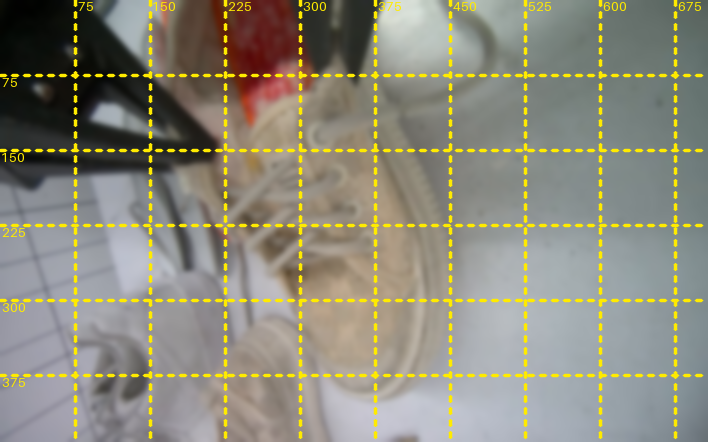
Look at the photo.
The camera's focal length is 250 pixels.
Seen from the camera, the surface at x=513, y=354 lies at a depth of 5.8in.
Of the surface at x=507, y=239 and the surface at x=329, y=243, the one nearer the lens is the surface at x=329, y=243.
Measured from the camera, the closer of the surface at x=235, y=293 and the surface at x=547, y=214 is the surface at x=547, y=214.
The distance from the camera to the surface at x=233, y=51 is 5.1in.
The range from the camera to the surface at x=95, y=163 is 4.8in.
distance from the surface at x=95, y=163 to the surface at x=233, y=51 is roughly 3.4in
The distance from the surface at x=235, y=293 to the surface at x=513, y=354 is 10.9in.
